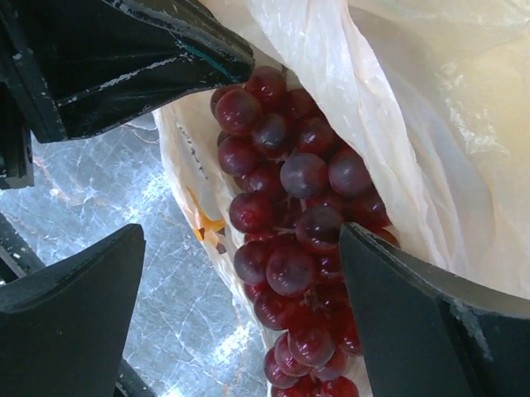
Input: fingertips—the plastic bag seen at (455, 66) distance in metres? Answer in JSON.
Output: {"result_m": 0.147}
